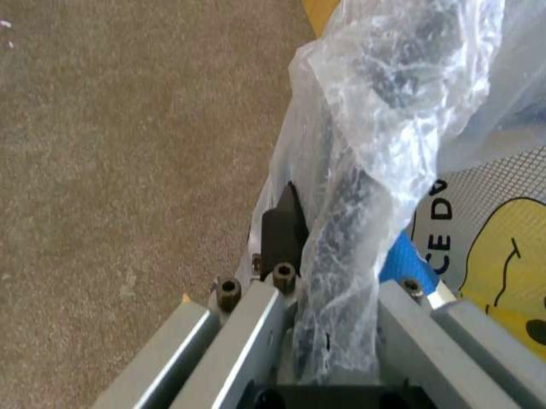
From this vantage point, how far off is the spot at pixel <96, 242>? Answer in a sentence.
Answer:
The estimated depth of the spot at pixel <96, 242> from the camera is 320 millimeters.
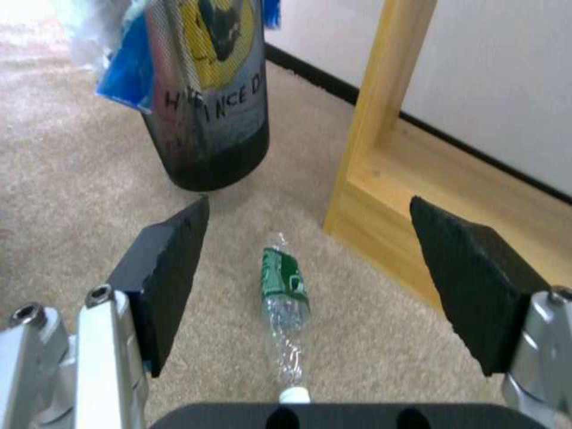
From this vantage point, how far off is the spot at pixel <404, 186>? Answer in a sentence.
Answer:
The estimated depth of the spot at pixel <404, 186> from the camera is 503 millimeters.
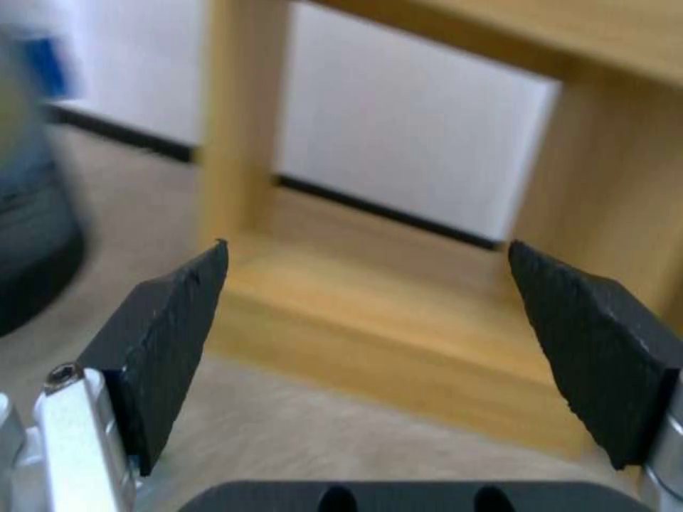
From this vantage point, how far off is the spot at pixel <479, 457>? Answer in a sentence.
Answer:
The estimated depth of the spot at pixel <479, 457> from the camera is 477 millimeters.
